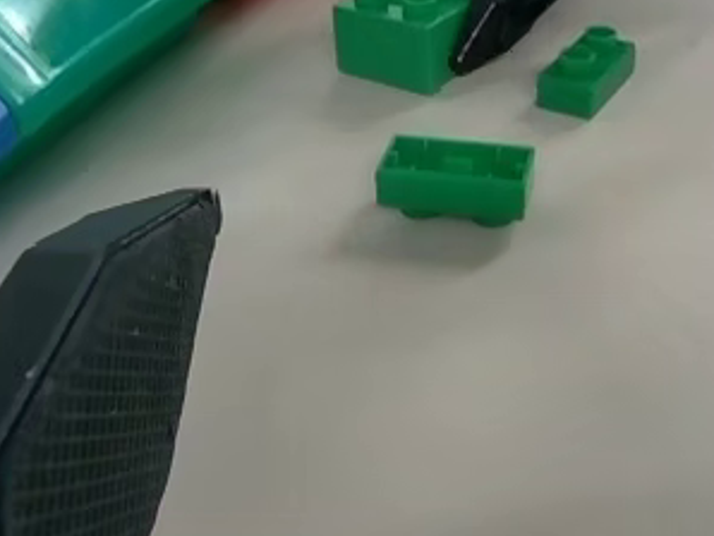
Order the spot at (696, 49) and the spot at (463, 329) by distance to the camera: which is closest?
spot at (463, 329)
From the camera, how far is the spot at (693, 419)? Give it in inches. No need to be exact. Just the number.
6
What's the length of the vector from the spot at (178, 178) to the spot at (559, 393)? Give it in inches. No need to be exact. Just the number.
4
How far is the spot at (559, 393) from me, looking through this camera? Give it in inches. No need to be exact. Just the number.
7
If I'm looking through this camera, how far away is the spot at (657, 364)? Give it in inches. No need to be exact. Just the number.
7
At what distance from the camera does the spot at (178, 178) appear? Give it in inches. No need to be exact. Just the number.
9
